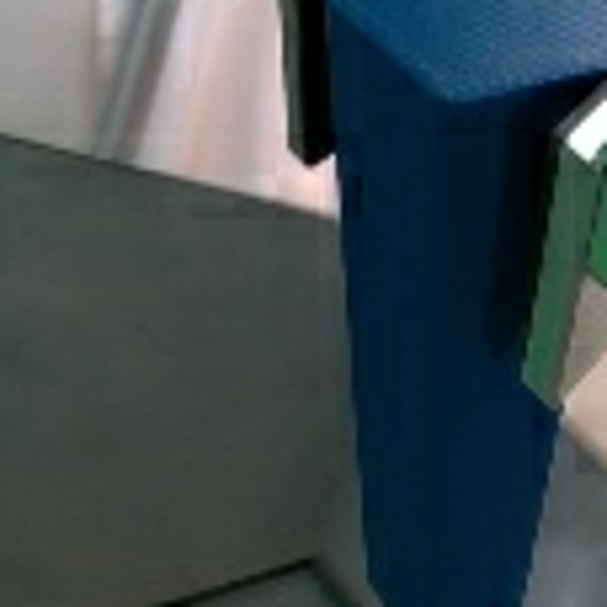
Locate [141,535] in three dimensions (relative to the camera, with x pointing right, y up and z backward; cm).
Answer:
(-9.8, -10.6, -51.4)

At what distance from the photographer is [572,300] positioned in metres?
0.129

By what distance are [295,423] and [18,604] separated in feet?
0.798

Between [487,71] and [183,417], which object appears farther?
[183,417]

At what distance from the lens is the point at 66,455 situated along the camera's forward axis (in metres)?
0.482

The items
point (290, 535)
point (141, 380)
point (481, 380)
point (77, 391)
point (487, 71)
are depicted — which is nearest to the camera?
point (487, 71)

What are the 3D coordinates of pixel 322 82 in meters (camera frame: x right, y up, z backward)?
(0.004, 0.029, -0.151)

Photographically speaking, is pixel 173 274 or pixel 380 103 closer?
pixel 380 103

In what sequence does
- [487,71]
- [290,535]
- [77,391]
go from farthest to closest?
[290,535], [77,391], [487,71]

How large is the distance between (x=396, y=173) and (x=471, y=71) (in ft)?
0.065

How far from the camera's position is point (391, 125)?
13.5cm

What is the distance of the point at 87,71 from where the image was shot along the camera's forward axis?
1126mm

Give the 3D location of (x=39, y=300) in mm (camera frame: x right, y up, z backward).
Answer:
(-145, 0, -483)

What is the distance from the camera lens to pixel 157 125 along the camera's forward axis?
109.5cm

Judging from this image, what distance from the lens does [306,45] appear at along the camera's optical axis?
14.6 cm

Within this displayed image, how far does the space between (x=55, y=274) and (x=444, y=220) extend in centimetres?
39.2

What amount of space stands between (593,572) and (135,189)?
38.1cm

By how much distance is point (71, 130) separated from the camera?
1.137 meters

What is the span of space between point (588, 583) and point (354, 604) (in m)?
0.174

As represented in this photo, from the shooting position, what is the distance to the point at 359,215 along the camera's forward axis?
154mm

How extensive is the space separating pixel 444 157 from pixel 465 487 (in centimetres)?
6.8

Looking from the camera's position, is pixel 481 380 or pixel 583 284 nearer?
pixel 583 284

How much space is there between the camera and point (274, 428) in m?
0.616
